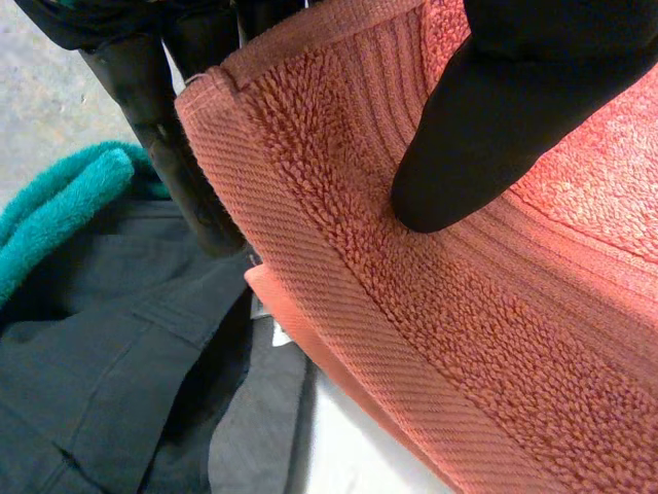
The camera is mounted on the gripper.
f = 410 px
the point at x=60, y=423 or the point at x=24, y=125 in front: The point at x=60, y=423.
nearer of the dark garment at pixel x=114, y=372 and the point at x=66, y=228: The dark garment at pixel x=114, y=372.
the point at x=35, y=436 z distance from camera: 18.5 cm.
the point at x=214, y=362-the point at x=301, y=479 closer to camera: The point at x=301, y=479.
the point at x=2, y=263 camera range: 22.2 cm.
